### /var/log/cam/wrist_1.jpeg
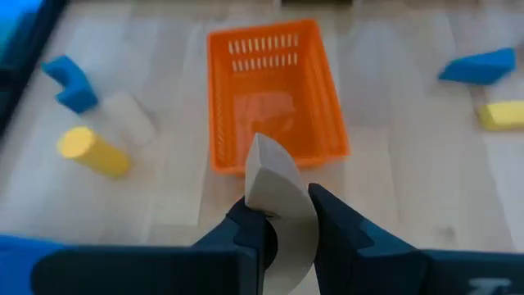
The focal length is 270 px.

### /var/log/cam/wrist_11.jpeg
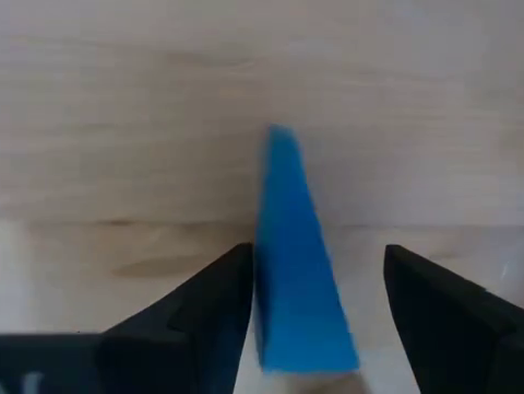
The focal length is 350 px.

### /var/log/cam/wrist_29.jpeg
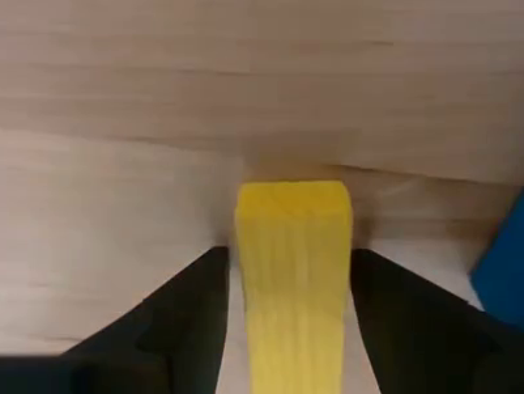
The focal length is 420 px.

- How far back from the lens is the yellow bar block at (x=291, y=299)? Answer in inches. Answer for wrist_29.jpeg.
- 3.8 in
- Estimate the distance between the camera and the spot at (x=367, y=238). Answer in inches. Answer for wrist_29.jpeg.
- 4.1 in
